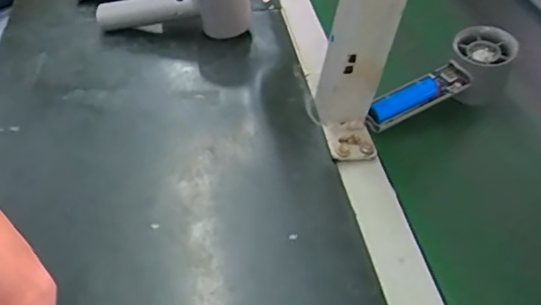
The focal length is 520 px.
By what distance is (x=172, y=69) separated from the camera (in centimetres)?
52.4

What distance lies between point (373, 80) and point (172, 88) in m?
0.200

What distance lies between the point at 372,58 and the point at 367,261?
0.154m

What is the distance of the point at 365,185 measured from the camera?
41.2 cm

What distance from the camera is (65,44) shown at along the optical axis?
1.755 ft

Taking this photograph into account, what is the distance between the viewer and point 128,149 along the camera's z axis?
0.442 meters

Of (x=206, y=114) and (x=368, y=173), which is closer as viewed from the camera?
(x=368, y=173)

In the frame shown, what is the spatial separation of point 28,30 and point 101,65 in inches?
4.31

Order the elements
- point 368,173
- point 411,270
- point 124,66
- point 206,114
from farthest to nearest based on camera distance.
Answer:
point 124,66 → point 206,114 → point 368,173 → point 411,270

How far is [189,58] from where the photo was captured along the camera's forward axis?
0.531 metres

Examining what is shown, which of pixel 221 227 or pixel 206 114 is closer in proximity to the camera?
pixel 221 227

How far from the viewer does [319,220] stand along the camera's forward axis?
0.386 meters

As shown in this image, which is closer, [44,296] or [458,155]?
[44,296]

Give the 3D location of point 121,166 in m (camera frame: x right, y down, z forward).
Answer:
(-0.122, 0.011, 0.424)

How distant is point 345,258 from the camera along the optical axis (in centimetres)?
36.5

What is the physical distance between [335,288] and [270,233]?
0.061 m

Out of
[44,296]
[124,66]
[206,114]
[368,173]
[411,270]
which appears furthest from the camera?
[124,66]

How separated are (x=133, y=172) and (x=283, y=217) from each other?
12.8 centimetres

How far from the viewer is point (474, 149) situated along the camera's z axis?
501mm

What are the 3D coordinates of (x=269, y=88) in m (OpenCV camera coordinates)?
(-0.001, -0.063, 0.507)

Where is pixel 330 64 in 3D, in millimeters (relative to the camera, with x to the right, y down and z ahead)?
(51, -73, 433)

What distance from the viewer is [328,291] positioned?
357mm

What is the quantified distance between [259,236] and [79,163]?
0.538 ft
